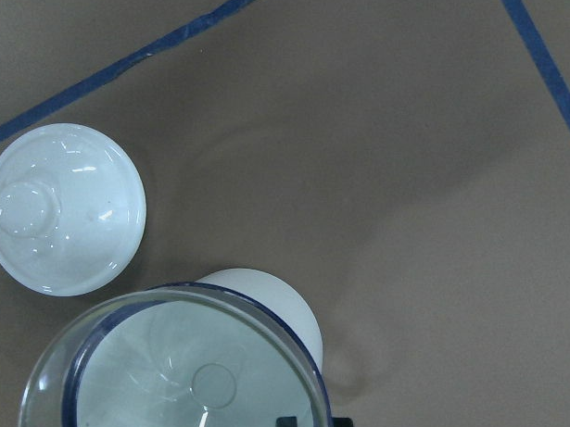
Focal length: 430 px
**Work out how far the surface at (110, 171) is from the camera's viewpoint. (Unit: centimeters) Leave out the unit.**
26.1

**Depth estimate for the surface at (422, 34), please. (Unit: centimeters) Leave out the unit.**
25.5

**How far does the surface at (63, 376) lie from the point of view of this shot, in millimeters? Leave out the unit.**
187

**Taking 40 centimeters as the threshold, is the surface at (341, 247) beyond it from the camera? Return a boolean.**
False

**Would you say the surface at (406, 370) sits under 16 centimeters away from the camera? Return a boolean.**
False

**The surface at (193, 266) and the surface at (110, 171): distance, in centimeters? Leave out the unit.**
7.7

